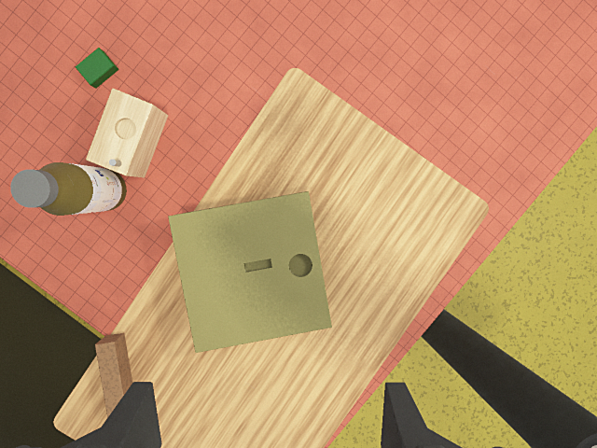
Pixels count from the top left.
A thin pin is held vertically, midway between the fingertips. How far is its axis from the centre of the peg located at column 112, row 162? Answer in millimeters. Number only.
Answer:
179
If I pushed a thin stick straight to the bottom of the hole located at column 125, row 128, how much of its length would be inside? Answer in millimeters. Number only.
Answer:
6
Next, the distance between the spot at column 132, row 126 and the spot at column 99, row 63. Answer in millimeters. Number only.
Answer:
92
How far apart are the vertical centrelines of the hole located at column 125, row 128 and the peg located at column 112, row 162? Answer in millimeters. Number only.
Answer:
35
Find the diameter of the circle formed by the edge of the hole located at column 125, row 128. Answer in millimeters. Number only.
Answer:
21
